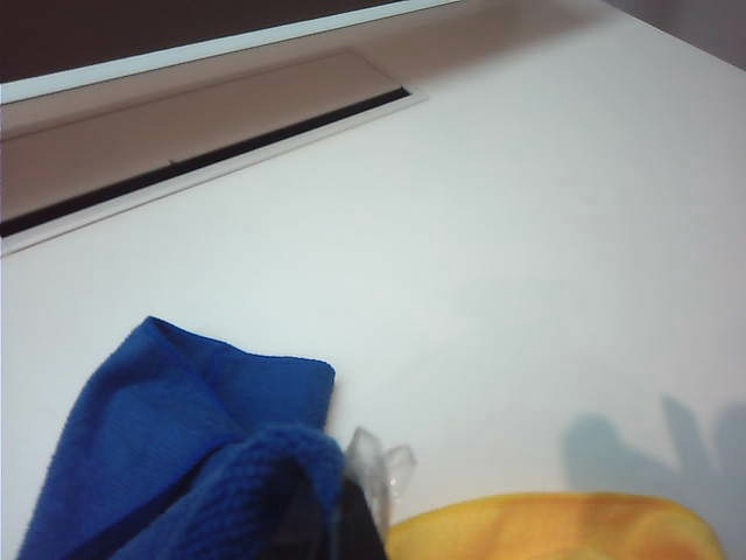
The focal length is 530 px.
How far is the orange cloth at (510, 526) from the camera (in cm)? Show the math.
Real span ≈ 14.8 cm
Opposite edges: (394, 526), (708, 526)
Span in the image = 708 - 394 = 314 px
Distance = focal length · real span / span in the image = 530 · 14.8 / 314 = 25.0 cm
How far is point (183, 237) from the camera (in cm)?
35.0
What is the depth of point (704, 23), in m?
0.859
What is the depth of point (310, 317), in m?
0.326
